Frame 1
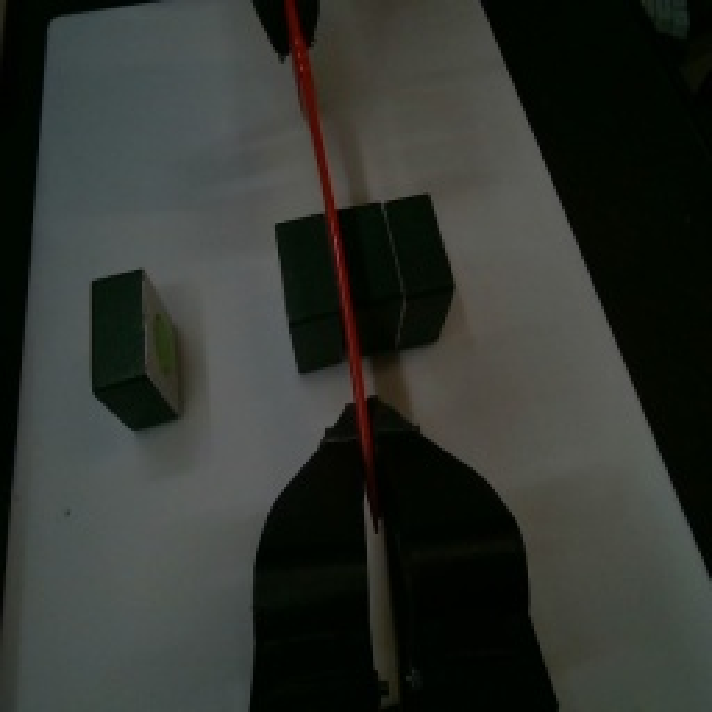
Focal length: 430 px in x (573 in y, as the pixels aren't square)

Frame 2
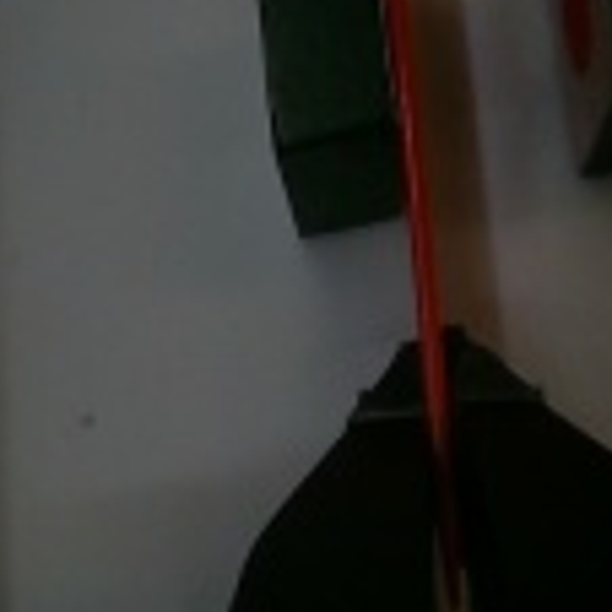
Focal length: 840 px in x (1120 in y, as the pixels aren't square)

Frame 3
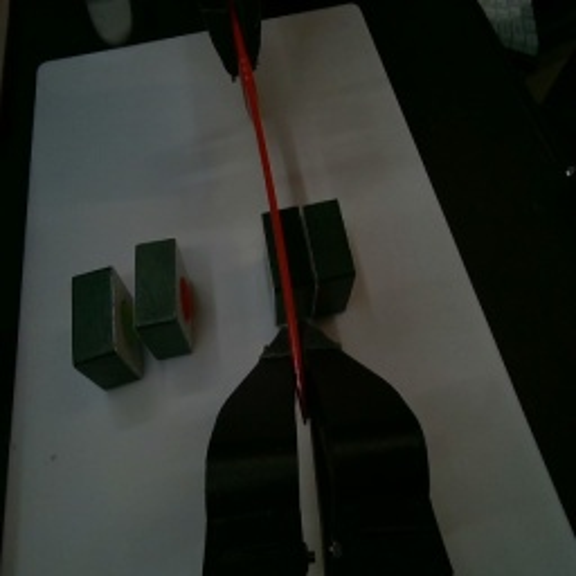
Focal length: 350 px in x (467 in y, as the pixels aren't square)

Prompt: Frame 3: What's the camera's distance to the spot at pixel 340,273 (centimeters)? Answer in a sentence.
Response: The spot at pixel 340,273 has a depth from the camera of 15.2cm.

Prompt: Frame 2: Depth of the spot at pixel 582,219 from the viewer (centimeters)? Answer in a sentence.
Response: In camera coordinates, the spot at pixel 582,219 has a depth of 13.5cm.

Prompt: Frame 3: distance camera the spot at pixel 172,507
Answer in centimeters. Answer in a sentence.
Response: Along the camera's viewing axis, the spot at pixel 172,507 is 15.5cm out.

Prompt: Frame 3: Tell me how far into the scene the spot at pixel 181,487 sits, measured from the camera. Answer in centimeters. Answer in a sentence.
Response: The spot at pixel 181,487 appears at a camera distance of 15.8cm.

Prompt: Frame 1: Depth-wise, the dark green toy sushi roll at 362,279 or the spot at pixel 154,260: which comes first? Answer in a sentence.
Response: Comparing the dark green toy sushi roll at 362,279 and the spot at pixel 154,260, the smaller distance from the camera belongs to the dark green toy sushi roll at 362,279.

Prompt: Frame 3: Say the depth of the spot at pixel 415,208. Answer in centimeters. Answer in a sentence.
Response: The image puts the spot at pixel 415,208 at a depth of 20.2cm.

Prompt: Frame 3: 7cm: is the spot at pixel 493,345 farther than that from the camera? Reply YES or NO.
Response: YES

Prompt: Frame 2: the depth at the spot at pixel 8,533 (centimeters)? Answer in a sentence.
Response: In camera coordinates, the spot at pixel 8,533 has a depth of 14.1cm.

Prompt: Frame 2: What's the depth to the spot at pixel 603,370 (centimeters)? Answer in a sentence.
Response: The distance from the camera to the spot at pixel 603,370 is 13.2cm.

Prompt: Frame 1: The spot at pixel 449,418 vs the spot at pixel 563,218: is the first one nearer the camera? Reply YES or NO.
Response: YES

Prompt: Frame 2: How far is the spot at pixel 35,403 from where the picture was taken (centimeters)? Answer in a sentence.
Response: Along the camera's viewing axis, the spot at pixel 35,403 is 14.2cm out.

